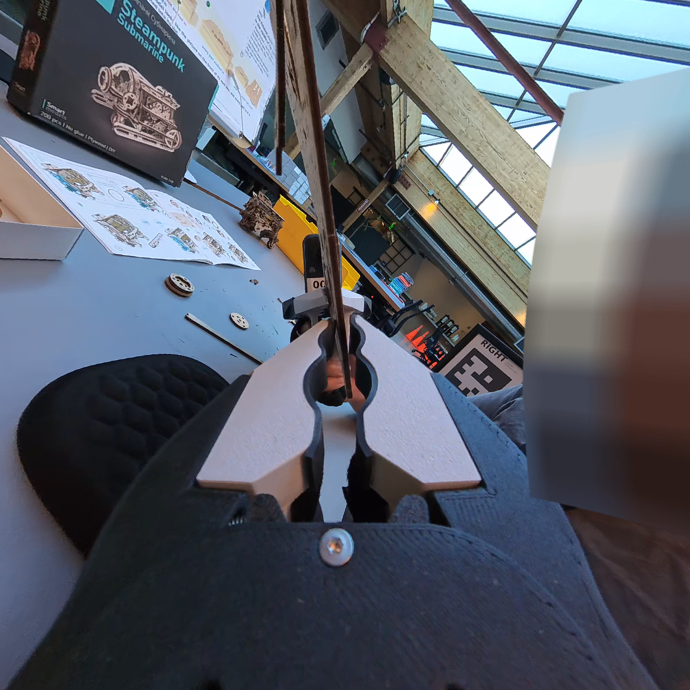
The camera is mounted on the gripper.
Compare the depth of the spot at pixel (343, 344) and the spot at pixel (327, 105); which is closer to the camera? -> the spot at pixel (343, 344)
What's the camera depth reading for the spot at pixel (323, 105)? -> 4.276 meters
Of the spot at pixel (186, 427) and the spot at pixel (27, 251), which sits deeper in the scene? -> the spot at pixel (27, 251)
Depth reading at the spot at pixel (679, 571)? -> 0.203 meters
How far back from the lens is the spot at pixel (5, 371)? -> 0.145 meters
